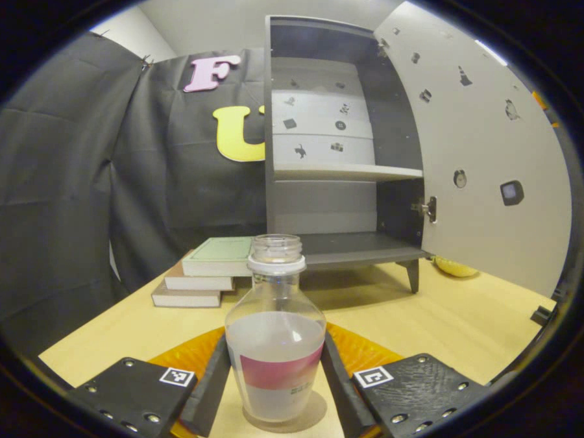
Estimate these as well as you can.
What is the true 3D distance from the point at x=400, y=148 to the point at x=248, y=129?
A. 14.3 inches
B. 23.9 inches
B
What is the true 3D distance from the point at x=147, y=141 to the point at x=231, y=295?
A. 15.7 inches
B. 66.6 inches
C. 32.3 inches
C
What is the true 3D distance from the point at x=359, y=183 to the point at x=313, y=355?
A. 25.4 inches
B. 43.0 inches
A
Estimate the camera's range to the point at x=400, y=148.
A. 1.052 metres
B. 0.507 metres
B
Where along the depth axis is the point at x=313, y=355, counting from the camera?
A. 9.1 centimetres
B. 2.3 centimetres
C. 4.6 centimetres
A
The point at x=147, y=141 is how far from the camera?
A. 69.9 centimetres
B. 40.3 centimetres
A
